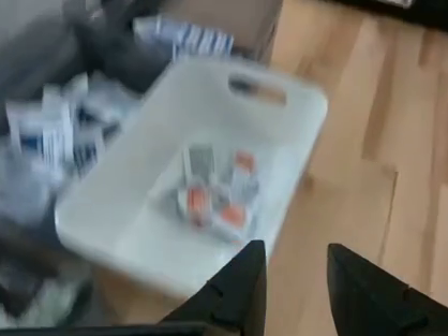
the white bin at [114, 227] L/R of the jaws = Left.
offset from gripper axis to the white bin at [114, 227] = Left by 13.3 centimetres, then down by 6.0 centimetres.
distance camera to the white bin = 27.3 centimetres.
